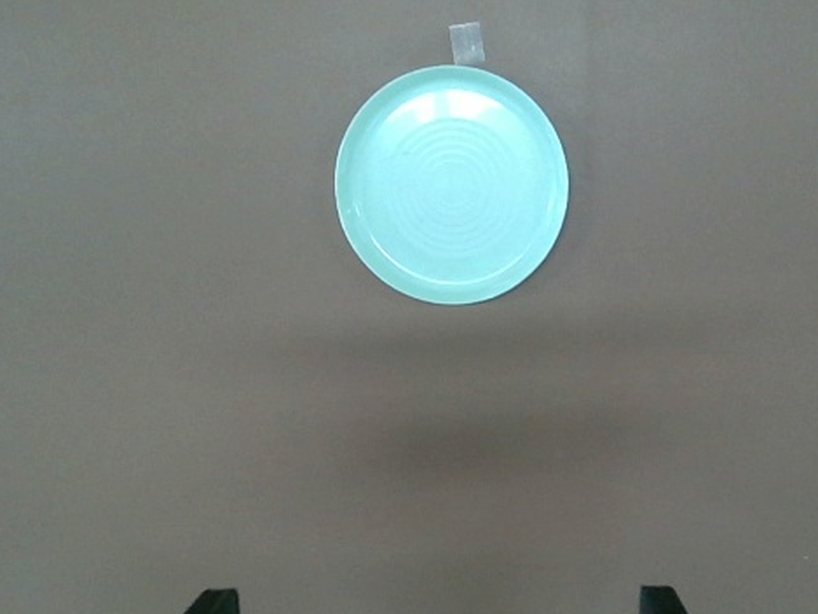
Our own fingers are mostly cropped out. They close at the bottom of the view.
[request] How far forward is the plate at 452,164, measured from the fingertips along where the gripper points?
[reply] Roughly 15.6 inches ahead of the tips.
